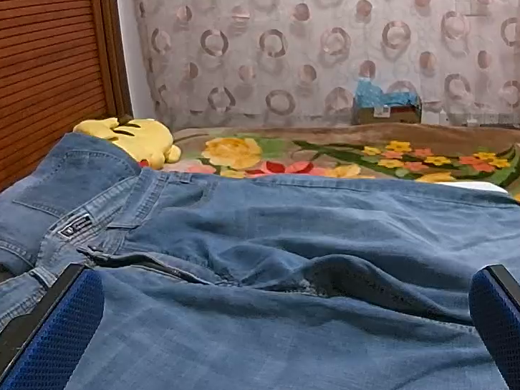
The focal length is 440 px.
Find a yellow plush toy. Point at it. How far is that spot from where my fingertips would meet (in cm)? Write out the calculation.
Where the fingertips would meet: pixel (287, 270), depth ≈ 12.9 cm
Yellow plush toy: pixel (147, 140), depth ≈ 131.1 cm
Ahead = object depth − fingertip depth = 131.1 − 12.9 = 118.2 cm
Right of the fingertips ≈ -41.6 cm
Down from the fingertips ≈ -6.1 cm
Total distance = √(ahead² + right² + down²) = √(118.2² + (-41.6)² + (-6.1)²) = 125.5 cm
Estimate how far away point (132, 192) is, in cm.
53.6
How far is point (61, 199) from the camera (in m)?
0.474
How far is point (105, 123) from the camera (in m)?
1.273
